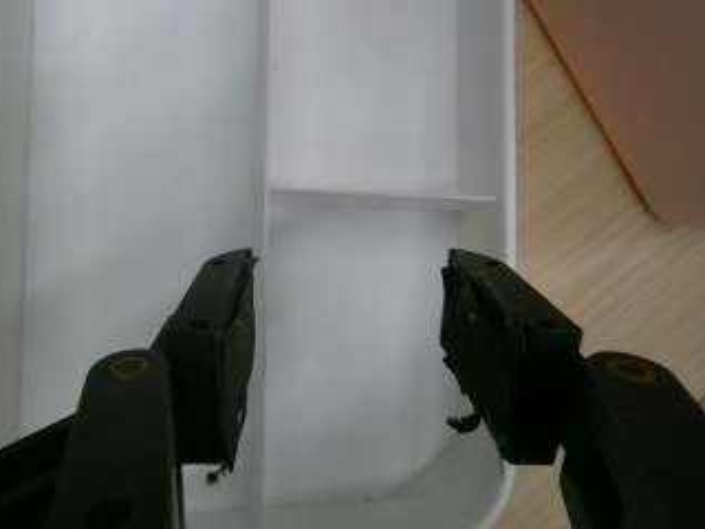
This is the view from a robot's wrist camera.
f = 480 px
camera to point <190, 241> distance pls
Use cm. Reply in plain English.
Relative to the camera, point <190, 241> sits at a depth of 15.5cm.
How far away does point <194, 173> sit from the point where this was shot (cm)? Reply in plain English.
Along the camera's viewing axis, point <194, 173> is 15.7cm out.
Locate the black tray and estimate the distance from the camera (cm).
I can't find the black tray in this picture.
